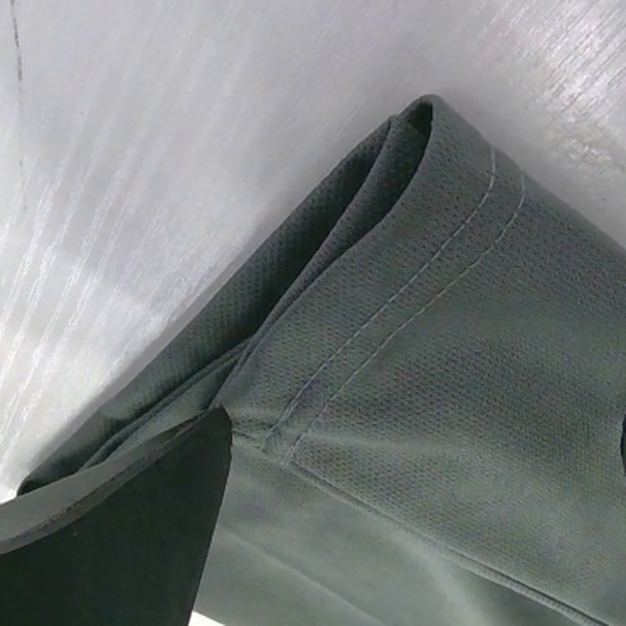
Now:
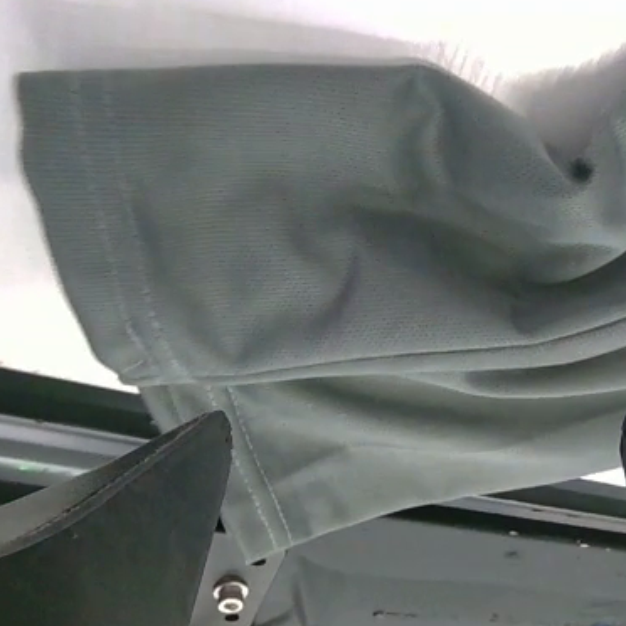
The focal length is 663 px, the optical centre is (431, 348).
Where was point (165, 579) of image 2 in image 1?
on the gripper
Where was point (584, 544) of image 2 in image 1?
out of view
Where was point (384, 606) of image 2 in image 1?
out of view
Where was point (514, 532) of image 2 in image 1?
out of view
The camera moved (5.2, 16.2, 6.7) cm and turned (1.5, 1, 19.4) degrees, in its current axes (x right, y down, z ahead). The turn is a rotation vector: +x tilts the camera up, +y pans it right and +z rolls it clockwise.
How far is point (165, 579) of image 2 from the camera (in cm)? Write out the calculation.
Match in image 1: it moves with the camera, so can't triangulate
Depth ≈ 11.3 cm
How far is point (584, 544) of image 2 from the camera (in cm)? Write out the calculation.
Match in image 1: out of view, so can't triangulate
Depth ≈ 31.1 cm
